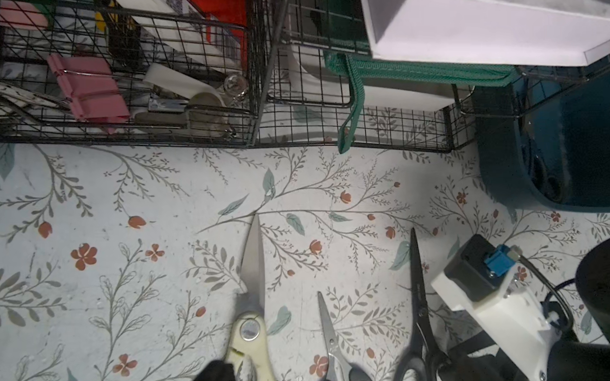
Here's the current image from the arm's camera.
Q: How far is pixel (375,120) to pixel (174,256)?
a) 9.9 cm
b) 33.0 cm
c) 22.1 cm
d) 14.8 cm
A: c
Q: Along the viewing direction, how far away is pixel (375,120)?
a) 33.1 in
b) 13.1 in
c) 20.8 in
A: b
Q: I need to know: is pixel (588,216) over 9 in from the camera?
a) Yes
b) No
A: a
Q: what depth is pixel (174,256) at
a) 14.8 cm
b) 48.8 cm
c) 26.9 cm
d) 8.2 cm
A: c
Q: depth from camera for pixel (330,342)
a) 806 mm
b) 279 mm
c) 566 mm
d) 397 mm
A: b
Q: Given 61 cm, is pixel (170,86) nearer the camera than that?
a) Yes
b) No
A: a
